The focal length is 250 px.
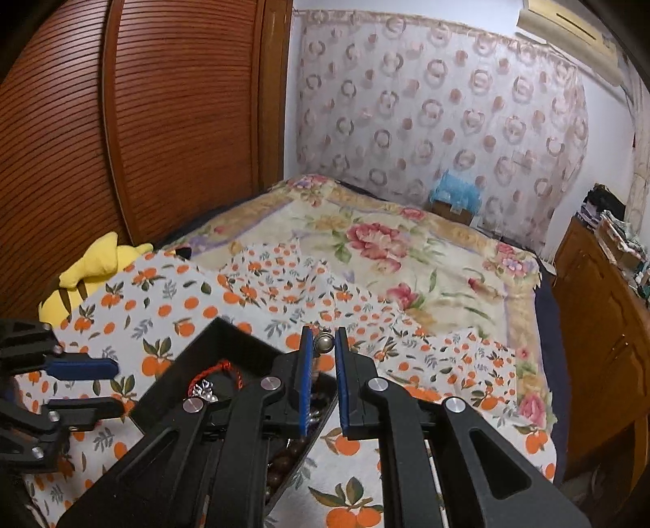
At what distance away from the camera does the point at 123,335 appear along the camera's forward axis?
0.24 metres

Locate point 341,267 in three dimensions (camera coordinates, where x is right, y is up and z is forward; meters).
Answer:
(0.057, 0.021, 0.824)

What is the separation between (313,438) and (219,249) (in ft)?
2.41

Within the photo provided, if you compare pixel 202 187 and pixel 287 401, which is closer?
pixel 287 401

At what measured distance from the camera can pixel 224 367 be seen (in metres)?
0.23

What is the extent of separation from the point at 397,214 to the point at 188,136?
99.7cm

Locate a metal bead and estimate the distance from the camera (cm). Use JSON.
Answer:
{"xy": [324, 341], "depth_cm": 11.7}

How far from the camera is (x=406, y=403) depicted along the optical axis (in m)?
0.07

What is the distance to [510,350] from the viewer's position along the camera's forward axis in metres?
0.57

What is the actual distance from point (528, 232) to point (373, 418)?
204.4cm

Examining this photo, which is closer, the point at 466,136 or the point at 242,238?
the point at 242,238

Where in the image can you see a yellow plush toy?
(98, 264)

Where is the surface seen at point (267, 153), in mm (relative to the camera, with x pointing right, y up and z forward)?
(-319, 690, 1292)

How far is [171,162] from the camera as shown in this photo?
2.450ft

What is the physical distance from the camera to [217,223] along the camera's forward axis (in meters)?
0.87

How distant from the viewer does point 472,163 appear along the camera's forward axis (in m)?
1.44

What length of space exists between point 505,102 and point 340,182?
135.0cm

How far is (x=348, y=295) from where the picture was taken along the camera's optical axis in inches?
27.14

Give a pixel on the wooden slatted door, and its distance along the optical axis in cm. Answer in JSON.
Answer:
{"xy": [163, 122], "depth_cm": 63.0}

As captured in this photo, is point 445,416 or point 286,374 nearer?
point 445,416
